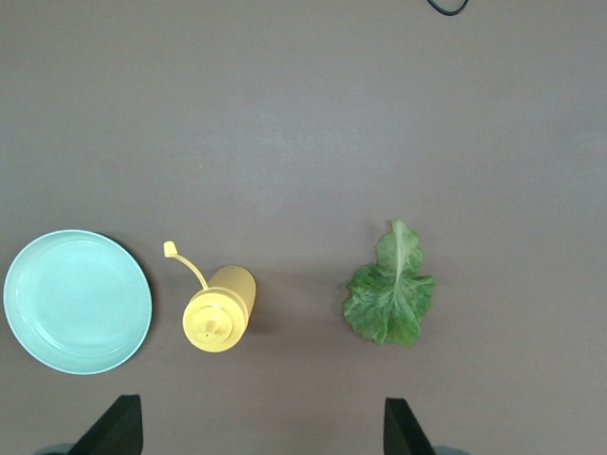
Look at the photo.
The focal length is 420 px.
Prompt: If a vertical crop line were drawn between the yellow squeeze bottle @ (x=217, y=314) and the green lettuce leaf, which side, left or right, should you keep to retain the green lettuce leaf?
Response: right

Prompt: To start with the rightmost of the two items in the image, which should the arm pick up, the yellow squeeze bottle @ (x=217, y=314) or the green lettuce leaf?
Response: the green lettuce leaf

